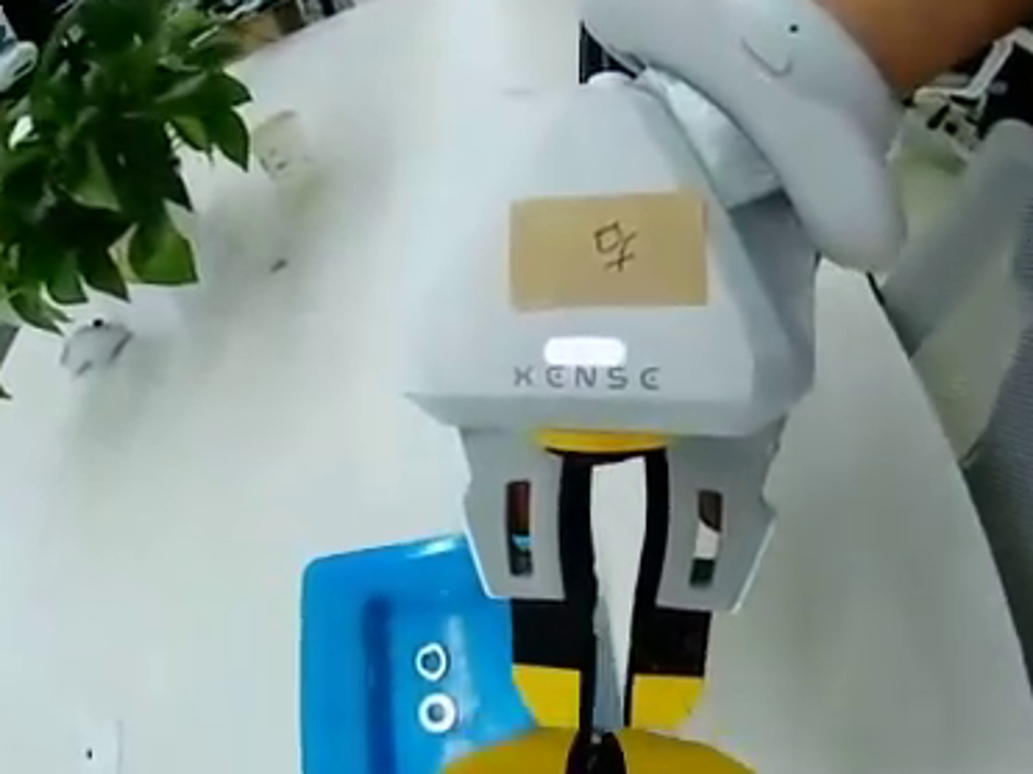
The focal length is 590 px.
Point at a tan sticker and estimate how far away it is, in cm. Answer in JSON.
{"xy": [630, 246], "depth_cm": 7.1}
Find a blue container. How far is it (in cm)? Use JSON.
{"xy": [407, 686], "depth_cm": 28.0}
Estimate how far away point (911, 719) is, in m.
0.233
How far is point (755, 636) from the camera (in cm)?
26.9
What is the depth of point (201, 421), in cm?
40.6
